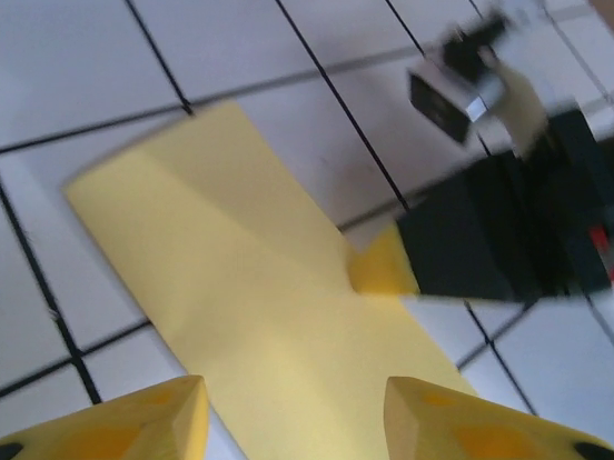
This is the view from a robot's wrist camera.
The vector from the paper near (251, 302) to the spot at pixel (558, 367) has a length of 203 mm.
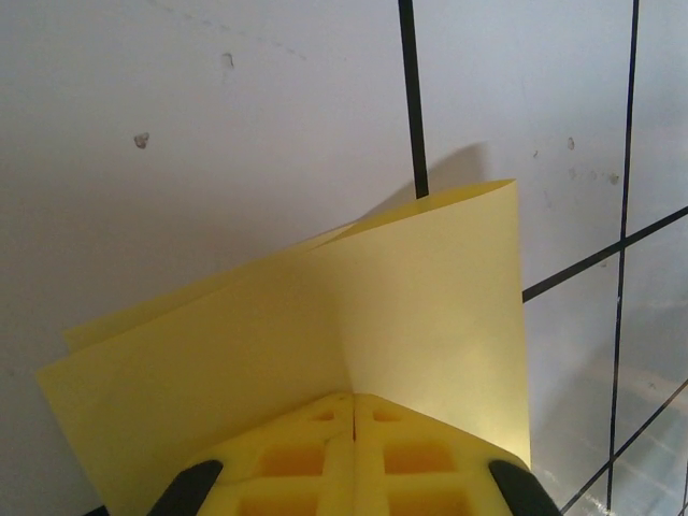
The vector from the spot at pixel (210, 313) to the spot at pixel (406, 357) has a length of 47 mm.
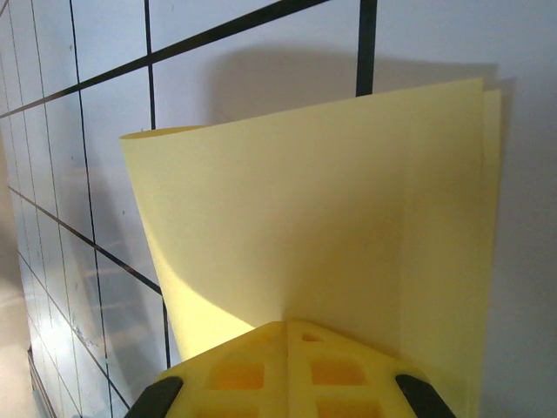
The vector from the spot at pixel (349, 171) to the doubled paper near (331, 226) has a length of 13 mm.
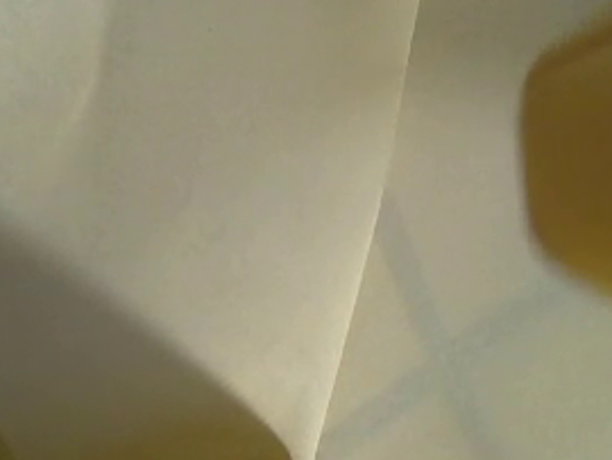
The vector from the spot at pixel (39, 132) to the spot at pixel (436, 399) has a length of 56 mm.
